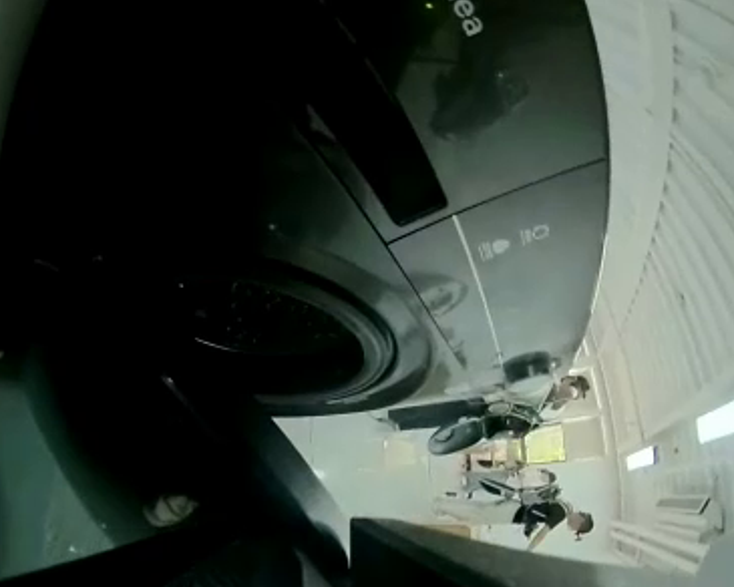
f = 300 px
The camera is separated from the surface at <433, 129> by 141mm.
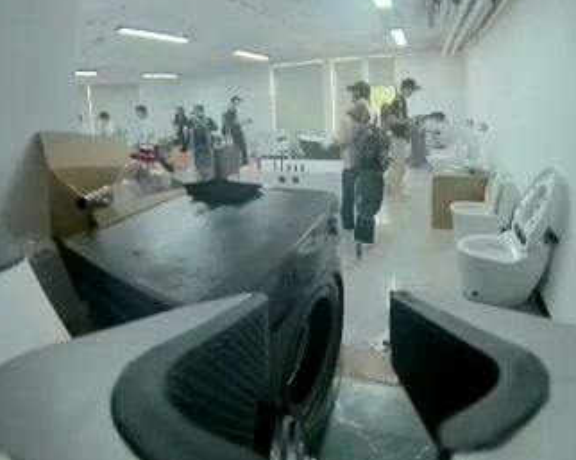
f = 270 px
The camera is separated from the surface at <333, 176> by 3197mm.
